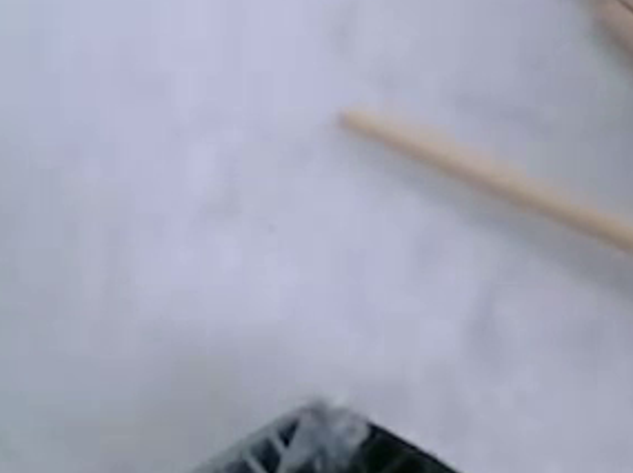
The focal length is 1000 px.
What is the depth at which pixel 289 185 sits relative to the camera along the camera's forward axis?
0.17 m

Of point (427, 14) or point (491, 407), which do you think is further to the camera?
point (427, 14)

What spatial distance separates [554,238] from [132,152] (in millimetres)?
77

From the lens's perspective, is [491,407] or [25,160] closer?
[491,407]

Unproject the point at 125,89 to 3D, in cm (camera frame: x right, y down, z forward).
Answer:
(-3.5, -2.7, 18.9)

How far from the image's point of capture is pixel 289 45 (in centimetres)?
18.5

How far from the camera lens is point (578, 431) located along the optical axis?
0.15m

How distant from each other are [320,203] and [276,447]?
5.9 cm

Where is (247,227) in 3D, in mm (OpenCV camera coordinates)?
(-12, -2, 173)

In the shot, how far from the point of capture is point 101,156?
18.4 cm

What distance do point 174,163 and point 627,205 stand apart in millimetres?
79

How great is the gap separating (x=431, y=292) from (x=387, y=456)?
1.81 inches

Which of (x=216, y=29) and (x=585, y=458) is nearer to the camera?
(x=585, y=458)

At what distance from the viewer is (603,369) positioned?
0.497 ft

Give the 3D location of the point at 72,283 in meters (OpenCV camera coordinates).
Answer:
(-0.042, 0.008, 0.175)

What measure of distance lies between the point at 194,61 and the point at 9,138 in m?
0.04

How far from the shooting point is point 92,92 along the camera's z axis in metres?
0.19

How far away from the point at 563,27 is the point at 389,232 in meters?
0.05

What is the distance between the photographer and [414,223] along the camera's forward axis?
16.7cm

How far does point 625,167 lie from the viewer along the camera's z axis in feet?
0.54

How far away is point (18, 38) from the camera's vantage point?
198mm
